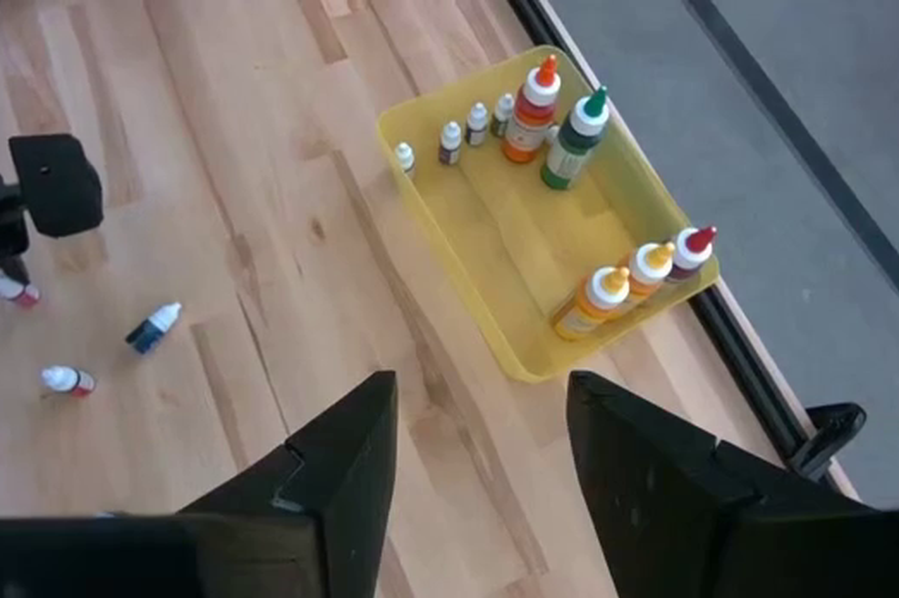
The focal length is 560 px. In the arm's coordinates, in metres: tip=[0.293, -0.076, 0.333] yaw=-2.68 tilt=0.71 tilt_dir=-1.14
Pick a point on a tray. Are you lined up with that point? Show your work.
Tray: pixel (499, 258)
Going straight down, the gripper lands at: (441, 481)
Gap right in the image ≈ 0.052 m
Gap up in the image ≈ 0.190 m
Image right, in the arm's axes = (cos(yaw), sin(yaw)) = (cos(-2.68), sin(-2.68)) = (-0.895, -0.445)
Image up, in the arm's axes = (-sin(yaw), cos(yaw)) = (0.445, -0.895)
Move = gap right × image right + gap up × image up = 0.052 × (-0.895, -0.445) + 0.190 × (0.445, -0.895) = (0.038, -0.193) m
Goal = tip + move = (0.293, -0.076) + (0.038, -0.193) = (0.331, -0.269) m
Distance to move = √(0.038² + (-0.193)²) = 0.197 m
Lined up (within 0.02 m)? 0.197 ≥ 0.02, so no
